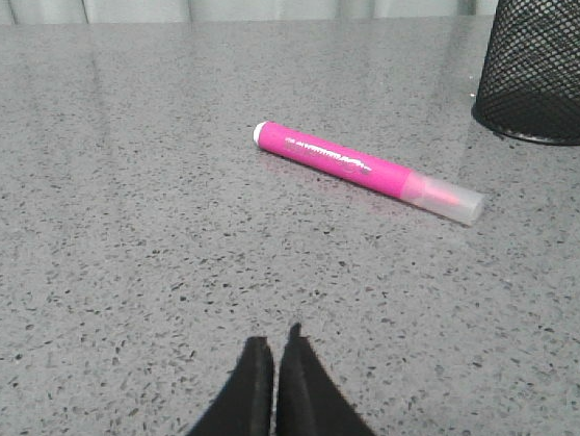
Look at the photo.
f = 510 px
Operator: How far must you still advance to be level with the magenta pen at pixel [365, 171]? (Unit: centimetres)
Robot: 15.5cm from the fingertips.
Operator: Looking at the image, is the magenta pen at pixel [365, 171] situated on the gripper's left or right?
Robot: From what I can see, right.
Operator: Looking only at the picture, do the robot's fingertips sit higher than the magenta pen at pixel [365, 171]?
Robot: No.
